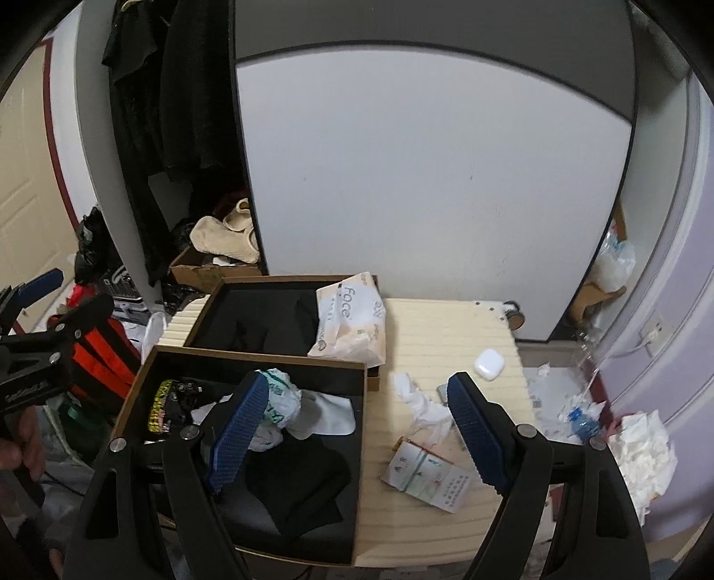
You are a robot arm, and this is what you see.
The cream ribbed table at (427,339) appears at a camera distance of 432mm.
From the camera's viewpoint, the farther of the white earbud case at (487,364) and the yellow-black packet at (160,409) is the white earbud case.
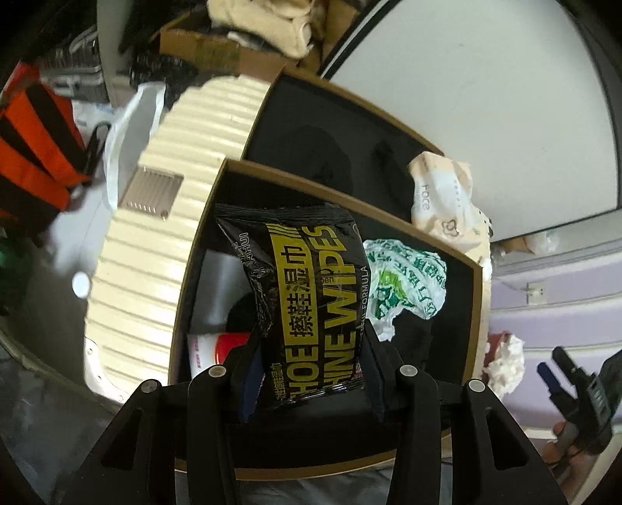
The spot at pixel (329,271) appears at a camera distance of 97mm.
From the camera's viewpoint, the farther of the black wipes pack at (307,307) and the spot at pixel (235,327) is the spot at pixel (235,327).
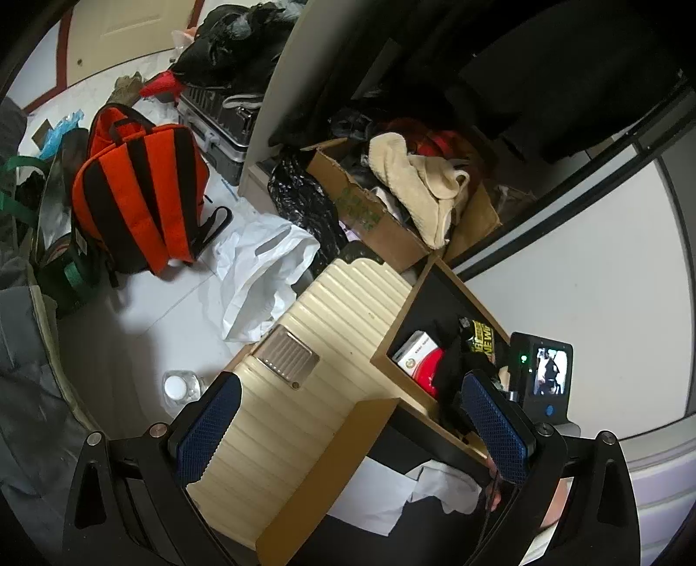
The cream fleece garment at (417,183) appears at a camera distance of 502mm.
From the camera's viewpoint, the farther of the white cloth at (443,483) and the cardboard box at (360,204) is the cardboard box.
